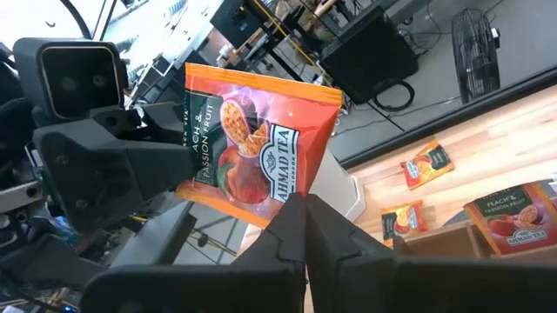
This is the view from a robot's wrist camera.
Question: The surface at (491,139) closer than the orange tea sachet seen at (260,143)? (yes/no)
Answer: No

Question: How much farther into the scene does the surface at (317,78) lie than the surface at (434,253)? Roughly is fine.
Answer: ~324 cm

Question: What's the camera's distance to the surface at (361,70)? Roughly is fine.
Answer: ~235 cm

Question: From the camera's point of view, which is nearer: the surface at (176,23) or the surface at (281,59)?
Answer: The surface at (281,59)

